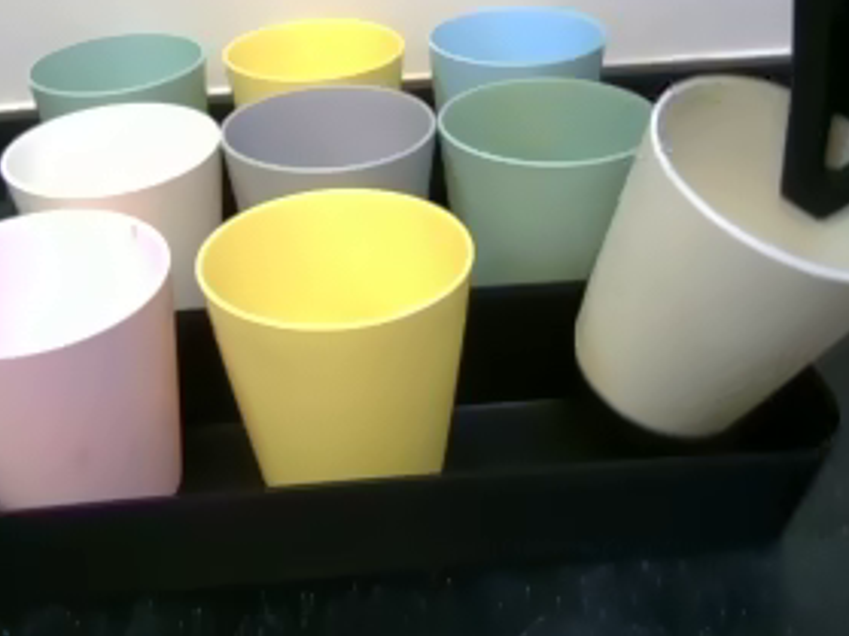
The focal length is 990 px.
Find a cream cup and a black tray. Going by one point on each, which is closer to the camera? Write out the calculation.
Cream cup: pixel (728, 263), depth ≈ 22.8 cm
Black tray: pixel (381, 521), depth ≈ 26.5 cm
Depths: 22.8 < 26.5
Closer: cream cup
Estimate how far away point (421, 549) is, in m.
0.273
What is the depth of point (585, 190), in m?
0.312
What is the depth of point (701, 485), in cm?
26.2
